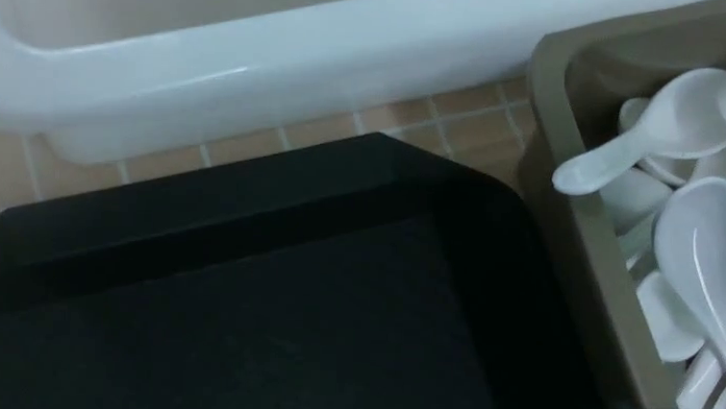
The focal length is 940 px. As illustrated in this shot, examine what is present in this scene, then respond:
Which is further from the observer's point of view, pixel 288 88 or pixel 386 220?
pixel 386 220

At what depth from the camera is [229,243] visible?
0.414 m

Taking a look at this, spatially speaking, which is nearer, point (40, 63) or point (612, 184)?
point (40, 63)

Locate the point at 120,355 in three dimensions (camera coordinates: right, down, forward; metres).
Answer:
(-0.105, 0.065, 0.400)

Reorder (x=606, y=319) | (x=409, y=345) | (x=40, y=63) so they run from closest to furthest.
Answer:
(x=40, y=63), (x=606, y=319), (x=409, y=345)

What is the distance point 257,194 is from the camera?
407mm

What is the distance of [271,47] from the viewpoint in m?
0.307

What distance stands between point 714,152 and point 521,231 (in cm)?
9.6

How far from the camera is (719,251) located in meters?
0.413

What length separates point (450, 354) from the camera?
1.443ft

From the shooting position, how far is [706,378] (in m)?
0.423

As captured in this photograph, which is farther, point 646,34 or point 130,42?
point 646,34

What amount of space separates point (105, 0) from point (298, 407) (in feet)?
0.706

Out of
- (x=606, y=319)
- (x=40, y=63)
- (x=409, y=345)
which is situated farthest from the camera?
(x=409, y=345)

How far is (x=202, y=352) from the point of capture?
1.345 feet

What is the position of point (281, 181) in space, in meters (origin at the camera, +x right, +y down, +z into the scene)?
(-0.036, -0.010, 0.413)

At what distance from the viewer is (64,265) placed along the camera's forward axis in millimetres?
384

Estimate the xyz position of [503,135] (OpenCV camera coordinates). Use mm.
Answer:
(70, -35, 483)

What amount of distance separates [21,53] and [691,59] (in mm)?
309

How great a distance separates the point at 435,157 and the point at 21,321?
19.8cm

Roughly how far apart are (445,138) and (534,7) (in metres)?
0.141

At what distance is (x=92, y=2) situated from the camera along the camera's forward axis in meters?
0.451

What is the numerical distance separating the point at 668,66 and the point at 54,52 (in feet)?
0.950
